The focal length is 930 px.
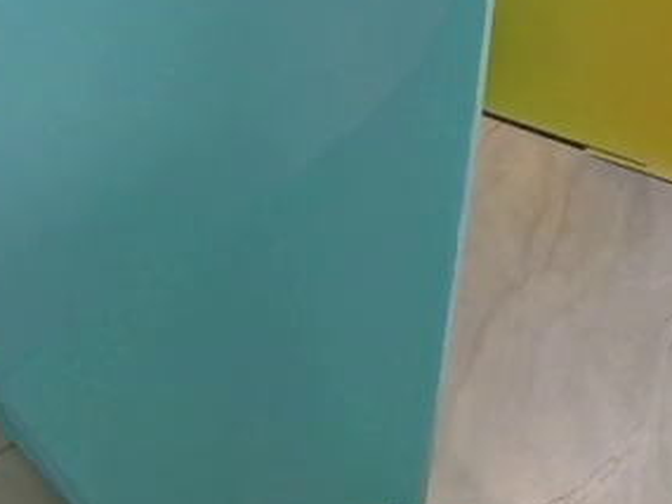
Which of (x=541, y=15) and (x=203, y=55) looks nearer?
(x=541, y=15)

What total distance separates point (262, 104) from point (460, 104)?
0.03 meters

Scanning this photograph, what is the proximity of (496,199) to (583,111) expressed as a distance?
2.12 inches

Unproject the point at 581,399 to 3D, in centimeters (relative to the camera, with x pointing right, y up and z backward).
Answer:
(3.9, -2.3, -14.6)

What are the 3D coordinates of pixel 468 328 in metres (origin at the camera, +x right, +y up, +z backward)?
(0.019, -0.011, -0.133)

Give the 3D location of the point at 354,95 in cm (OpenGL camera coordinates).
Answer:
(0.3, 2.0, -11.8)

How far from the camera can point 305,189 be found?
113mm

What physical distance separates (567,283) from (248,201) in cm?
5.9

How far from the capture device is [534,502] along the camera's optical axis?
0.14 metres

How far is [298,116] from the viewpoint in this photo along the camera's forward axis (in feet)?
0.37

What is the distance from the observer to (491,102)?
0.303 ft

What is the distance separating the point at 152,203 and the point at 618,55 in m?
0.05

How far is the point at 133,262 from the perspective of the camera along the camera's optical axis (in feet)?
0.34

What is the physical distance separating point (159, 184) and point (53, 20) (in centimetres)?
2.1

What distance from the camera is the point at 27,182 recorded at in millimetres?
98

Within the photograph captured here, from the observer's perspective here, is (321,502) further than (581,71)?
Yes

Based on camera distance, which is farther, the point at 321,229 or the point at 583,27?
the point at 321,229

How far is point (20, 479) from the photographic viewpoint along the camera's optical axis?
0.10 metres

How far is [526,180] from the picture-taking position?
0.14 metres

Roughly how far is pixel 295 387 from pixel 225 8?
0.05 meters

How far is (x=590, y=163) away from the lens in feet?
0.49
